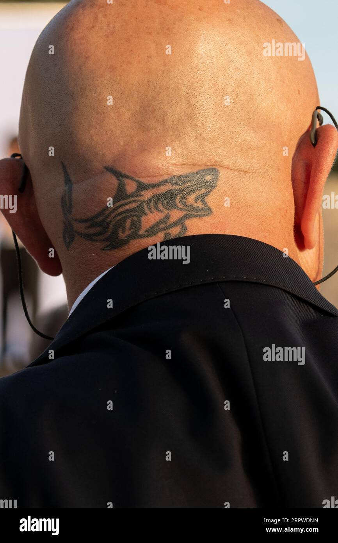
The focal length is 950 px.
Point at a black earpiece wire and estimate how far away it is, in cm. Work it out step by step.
Position in the image: (18, 255)
Edge pixels: (15, 152), (38, 335)
Apparent size = √((38 − 15)² + (335 − 152)²) = 184 px
True size ≈ 10.6 cm
Distance from the camera = focal length × true size ÷ apparent size = 950 × 10.6 ÷ 184 = 54.7 cm
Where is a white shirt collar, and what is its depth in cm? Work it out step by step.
Position in the image: (87, 290)
Edge pixels: (68, 316), (112, 266)
Apparent size = √((112 − 68)² + (316 − 266)²) = 67 px
True size ≈ 3.4 cm
Distance from the camera = focal length × true size ÷ apparent size = 950 × 3.4 ÷ 67 = 48.2 cm
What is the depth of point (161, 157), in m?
0.469
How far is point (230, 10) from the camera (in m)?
0.501
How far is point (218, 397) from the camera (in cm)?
40.1
